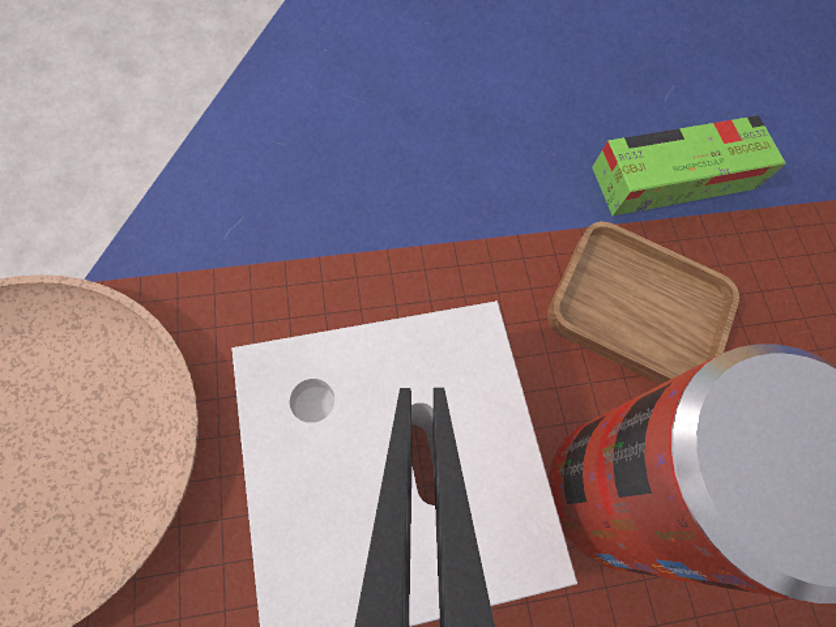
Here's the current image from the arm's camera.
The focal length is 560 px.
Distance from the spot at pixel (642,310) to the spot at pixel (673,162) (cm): 8 cm
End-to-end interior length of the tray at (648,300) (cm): 8 cm
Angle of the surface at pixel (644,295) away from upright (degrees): 90 degrees
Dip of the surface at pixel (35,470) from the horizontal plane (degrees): 0 degrees
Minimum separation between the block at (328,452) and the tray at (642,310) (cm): 4 cm
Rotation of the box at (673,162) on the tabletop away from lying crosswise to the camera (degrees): 14 degrees
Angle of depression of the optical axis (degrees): 68 degrees
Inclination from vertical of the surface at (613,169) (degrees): 1 degree
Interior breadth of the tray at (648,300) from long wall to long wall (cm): 6 cm
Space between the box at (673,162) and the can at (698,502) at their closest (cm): 12 cm
